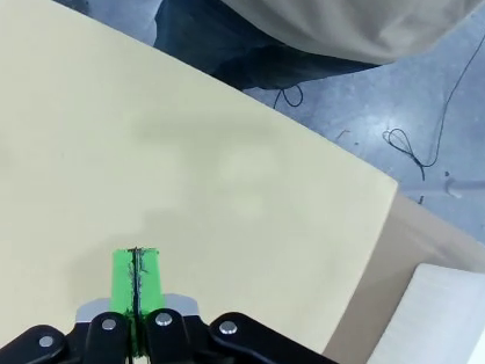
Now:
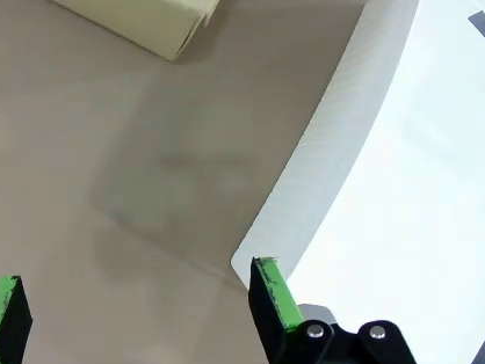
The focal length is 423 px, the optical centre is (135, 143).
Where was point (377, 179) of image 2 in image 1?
out of view
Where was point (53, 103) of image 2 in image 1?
out of view
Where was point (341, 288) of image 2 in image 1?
out of view
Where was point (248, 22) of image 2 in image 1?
hidden
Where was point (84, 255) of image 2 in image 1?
out of view
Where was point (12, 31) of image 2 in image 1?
hidden
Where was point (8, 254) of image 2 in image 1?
out of view
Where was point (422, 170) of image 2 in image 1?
out of view
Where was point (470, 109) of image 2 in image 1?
out of view
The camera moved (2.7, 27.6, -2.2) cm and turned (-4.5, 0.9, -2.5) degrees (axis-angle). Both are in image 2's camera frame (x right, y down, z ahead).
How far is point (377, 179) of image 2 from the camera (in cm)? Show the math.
In image 1: out of view, so can't triangulate
Depth ≈ 27.0 cm
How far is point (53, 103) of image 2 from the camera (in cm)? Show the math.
In image 1: out of view, so can't triangulate
Depth ≈ 39.0 cm
